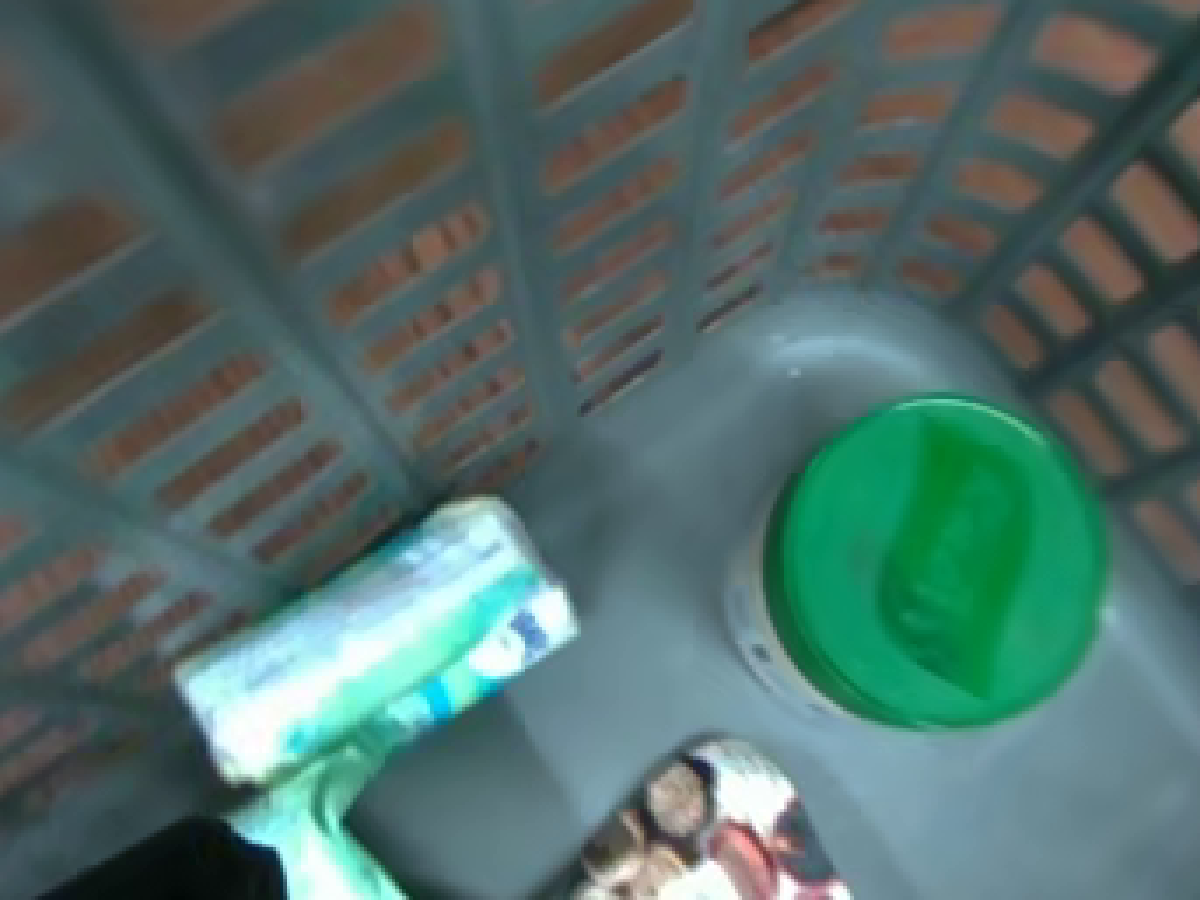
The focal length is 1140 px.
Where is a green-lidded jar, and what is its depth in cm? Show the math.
Position in the image: (914, 590)
Opposite edges: (770, 509), (1096, 618)
Size in pixels = √((1096 − 770)² + (618 − 509)²) = 344 px
Actual size ≈ 6.8 cm
Depth = focal length × actual size / size in pixels = 1140 × 6.8 / 344 = 22.5 cm
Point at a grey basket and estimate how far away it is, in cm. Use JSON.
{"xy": [208, 183], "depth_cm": 11.4}
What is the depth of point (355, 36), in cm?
11.0
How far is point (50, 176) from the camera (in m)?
0.099
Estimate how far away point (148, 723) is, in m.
0.249
